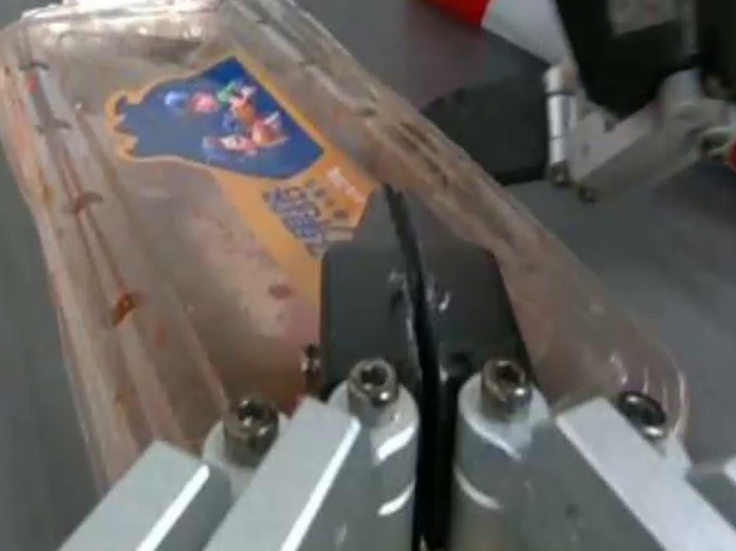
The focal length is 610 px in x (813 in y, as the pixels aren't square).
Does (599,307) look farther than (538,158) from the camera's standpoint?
Yes

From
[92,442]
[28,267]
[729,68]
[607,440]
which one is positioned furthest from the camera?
[28,267]

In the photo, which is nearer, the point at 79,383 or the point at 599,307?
the point at 79,383

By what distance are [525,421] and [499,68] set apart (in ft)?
0.755

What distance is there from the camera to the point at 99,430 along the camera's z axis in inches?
5.75

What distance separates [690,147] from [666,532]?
0.071 metres

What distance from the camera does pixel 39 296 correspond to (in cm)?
17.1

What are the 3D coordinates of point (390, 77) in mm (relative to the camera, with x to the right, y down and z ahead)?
(10, -70, 285)

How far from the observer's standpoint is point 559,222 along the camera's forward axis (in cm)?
22.0

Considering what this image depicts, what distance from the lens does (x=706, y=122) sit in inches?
4.40

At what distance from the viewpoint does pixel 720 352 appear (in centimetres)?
18.6

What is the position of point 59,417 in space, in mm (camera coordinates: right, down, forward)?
(-75, 26, 147)

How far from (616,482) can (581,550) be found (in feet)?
0.035

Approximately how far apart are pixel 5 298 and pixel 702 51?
0.174 m

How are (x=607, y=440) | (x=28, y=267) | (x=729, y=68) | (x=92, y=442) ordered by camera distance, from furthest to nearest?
(x=28, y=267) > (x=92, y=442) > (x=729, y=68) > (x=607, y=440)

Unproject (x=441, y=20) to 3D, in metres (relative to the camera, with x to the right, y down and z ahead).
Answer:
(0.041, -0.106, 0.336)

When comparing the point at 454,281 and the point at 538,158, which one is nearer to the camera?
the point at 454,281

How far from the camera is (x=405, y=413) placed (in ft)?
0.313

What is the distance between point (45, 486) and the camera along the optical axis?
0.446ft

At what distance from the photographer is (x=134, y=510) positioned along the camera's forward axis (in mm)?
76

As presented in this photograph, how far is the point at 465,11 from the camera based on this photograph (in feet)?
1.077

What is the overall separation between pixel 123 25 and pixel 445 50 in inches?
6.10
